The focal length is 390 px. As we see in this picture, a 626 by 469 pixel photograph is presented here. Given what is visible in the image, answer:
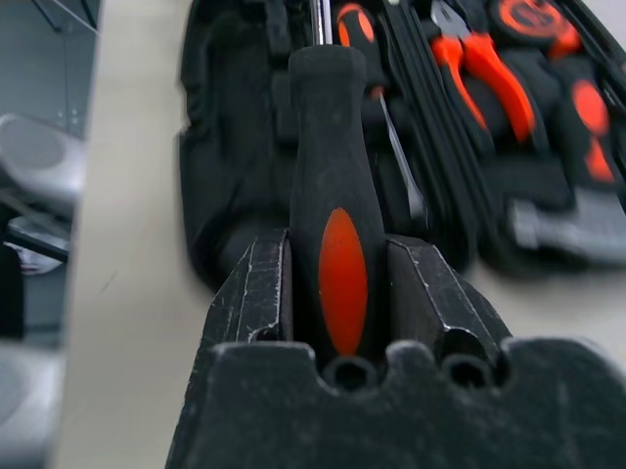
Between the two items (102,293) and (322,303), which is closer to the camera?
(322,303)

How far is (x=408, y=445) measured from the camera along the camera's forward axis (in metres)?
0.049

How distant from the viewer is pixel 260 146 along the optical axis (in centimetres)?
23.1

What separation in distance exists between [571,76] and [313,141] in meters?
0.240

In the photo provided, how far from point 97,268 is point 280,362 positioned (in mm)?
176

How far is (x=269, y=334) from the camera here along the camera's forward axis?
2.50 inches

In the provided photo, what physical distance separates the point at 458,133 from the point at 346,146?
145 mm

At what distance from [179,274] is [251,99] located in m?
0.122

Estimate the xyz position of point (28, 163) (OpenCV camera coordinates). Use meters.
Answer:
(-0.269, -0.067, 0.371)

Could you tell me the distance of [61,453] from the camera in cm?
16.3

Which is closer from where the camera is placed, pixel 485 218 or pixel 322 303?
pixel 322 303

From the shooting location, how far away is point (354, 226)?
93mm

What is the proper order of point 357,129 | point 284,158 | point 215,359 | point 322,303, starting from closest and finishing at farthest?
point 215,359, point 322,303, point 357,129, point 284,158

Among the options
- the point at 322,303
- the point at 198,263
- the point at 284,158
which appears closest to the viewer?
the point at 322,303

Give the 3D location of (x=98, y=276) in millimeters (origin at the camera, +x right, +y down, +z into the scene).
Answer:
(-109, 23, 201)

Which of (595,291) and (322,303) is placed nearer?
(322,303)

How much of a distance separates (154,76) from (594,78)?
0.299 metres

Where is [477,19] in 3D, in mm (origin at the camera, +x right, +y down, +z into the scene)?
(127, -159, 283)

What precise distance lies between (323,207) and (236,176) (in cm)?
12.9

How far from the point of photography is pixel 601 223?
20.3cm

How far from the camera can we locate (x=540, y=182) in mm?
214

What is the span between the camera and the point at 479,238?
196mm

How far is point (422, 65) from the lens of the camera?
0.250 metres
